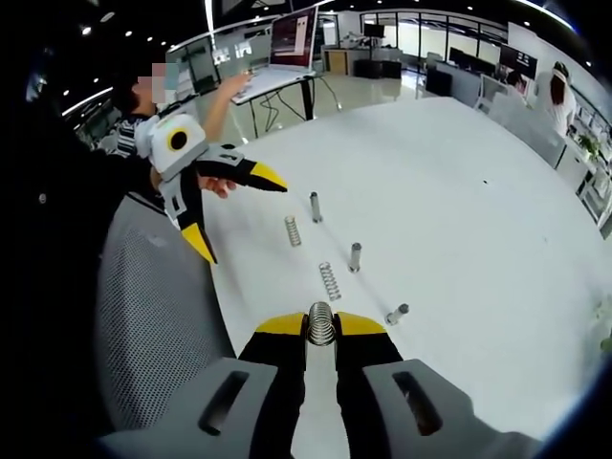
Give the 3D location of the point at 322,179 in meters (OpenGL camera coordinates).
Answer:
(0.018, 0.092, -0.399)

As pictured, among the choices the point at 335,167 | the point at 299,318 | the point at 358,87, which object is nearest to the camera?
the point at 299,318

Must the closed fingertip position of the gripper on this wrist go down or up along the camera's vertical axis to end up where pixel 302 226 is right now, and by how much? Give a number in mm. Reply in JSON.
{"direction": "up", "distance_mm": 60}

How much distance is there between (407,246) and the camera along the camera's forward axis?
0.283 meters

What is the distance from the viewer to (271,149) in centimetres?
50.3

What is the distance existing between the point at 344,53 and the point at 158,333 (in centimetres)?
499.6

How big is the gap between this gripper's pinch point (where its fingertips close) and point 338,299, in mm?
131

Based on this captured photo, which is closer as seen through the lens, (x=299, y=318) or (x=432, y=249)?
(x=299, y=318)

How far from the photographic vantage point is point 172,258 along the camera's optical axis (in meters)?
0.255

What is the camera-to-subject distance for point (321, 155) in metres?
0.455

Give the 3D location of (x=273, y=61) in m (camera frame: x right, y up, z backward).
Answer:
(-0.160, 0.661, -0.608)

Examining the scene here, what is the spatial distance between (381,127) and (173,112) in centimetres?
193.8

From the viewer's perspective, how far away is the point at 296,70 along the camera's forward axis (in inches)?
20.35

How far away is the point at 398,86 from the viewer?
10.175 ft

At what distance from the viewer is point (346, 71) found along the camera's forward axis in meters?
3.536

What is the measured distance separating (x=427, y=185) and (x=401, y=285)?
228 mm

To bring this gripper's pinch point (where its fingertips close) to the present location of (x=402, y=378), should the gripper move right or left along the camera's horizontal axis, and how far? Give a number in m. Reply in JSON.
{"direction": "right", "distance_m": 0.026}

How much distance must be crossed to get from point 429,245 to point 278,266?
0.768 ft

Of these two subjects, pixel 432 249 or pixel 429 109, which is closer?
pixel 432 249

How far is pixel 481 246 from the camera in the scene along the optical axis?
0.846ft

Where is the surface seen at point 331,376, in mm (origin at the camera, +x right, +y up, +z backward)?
(21, -176, -187)

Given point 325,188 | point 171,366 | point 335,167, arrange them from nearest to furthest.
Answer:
point 171,366
point 325,188
point 335,167

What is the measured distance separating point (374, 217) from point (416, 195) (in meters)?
0.105

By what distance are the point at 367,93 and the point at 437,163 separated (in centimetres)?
318.2

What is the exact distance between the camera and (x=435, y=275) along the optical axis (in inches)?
9.67

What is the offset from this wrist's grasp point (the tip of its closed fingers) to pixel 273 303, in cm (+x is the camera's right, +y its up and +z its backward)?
(-5.9, -4.4, -12.9)

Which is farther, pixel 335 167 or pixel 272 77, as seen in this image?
pixel 272 77
